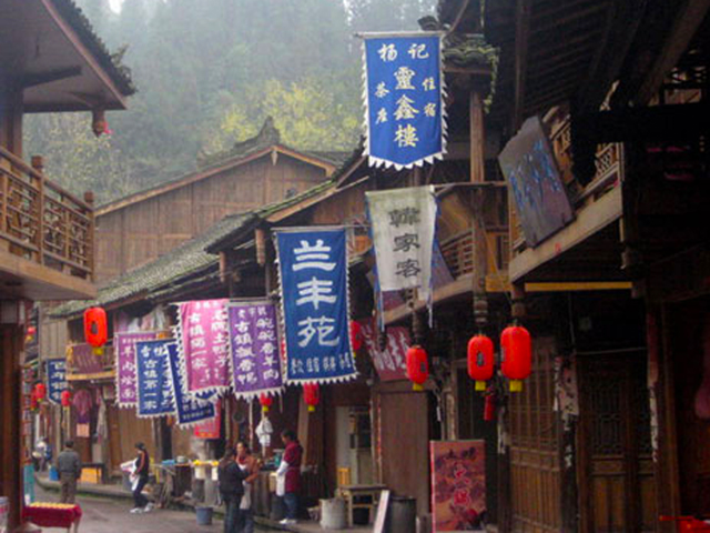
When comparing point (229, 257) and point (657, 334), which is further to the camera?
point (229, 257)

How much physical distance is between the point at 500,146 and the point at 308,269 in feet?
15.7

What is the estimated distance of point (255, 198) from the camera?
155 feet

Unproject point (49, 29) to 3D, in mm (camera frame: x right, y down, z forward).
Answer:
(-3869, -2999, 16062)

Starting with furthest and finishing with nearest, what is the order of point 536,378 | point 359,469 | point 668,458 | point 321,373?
point 359,469
point 321,373
point 536,378
point 668,458

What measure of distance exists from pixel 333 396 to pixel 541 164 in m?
18.3

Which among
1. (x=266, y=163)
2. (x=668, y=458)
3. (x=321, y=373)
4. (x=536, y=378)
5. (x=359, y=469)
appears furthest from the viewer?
(x=266, y=163)

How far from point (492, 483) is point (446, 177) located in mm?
5619

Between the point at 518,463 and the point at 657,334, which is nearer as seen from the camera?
the point at 657,334

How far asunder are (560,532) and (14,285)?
829cm

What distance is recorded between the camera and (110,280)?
48.8m

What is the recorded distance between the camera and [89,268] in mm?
18750

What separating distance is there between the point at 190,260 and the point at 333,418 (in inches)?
534

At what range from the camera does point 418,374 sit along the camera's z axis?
69.7ft

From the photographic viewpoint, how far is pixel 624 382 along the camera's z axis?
17312 mm

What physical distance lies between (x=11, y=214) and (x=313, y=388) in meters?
12.9

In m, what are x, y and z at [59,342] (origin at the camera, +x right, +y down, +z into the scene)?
(-12.77, 3.28, 54.78)

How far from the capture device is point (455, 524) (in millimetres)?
20219

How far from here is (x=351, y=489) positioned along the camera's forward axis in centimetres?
2636

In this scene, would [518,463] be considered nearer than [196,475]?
Yes

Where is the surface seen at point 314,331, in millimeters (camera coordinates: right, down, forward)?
(-741, 1187, 23203)

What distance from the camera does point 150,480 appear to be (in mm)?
39594

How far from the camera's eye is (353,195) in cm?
3006
